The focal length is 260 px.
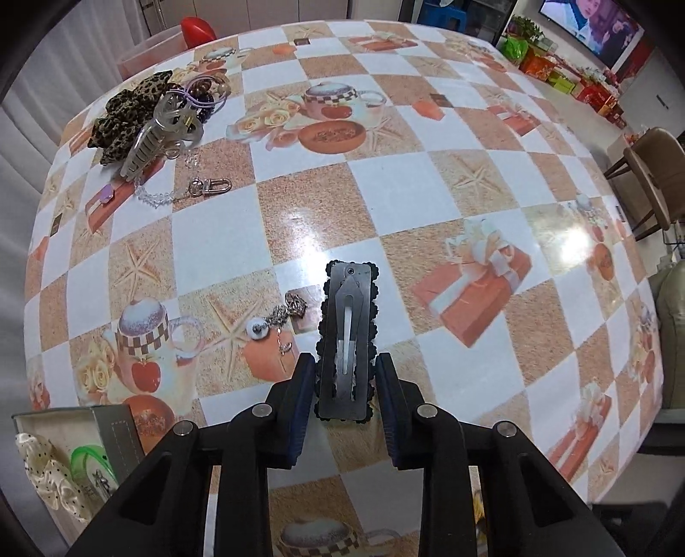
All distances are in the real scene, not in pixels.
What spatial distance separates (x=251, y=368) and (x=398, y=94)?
0.268 meters

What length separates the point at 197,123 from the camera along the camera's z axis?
169mm

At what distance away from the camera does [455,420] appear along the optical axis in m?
0.071

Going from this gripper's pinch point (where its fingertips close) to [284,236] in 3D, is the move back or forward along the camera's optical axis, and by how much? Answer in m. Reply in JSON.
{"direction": "forward", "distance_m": 0.026}

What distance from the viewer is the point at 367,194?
16.8cm

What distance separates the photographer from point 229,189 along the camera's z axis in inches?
6.42

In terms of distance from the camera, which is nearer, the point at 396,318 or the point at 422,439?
the point at 422,439

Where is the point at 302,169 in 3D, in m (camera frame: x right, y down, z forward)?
(-0.029, -0.087, 0.170)

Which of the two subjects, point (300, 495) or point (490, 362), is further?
point (490, 362)

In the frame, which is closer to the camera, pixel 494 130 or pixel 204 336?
pixel 204 336

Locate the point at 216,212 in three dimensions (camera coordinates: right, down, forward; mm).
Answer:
(-87, -54, 158)

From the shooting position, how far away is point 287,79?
0.660 ft

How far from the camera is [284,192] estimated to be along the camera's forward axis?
165 mm

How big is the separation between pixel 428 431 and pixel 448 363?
0.083 meters

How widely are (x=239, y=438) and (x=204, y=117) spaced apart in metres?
0.251

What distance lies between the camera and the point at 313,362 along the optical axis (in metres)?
0.119

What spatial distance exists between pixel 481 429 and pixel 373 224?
0.429 feet

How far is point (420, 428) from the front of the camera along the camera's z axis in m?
0.072

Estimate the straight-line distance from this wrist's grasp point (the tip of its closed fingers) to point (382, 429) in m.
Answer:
0.047

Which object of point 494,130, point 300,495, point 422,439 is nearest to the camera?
point 422,439

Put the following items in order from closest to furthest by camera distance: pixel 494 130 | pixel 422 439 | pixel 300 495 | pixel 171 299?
pixel 422 439 → pixel 300 495 → pixel 171 299 → pixel 494 130

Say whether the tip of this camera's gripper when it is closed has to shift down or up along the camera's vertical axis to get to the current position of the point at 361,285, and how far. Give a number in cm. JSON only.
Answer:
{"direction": "up", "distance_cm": 3.9}

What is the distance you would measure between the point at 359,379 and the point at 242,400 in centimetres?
6.8

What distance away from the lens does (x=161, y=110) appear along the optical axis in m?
0.145

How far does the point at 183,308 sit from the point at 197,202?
7.6 cm

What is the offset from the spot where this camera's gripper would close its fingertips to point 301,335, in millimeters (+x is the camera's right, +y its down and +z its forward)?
(-24, -11, 13)

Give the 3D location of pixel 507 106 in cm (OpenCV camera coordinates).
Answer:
(20.4, -23.3, 22.4)
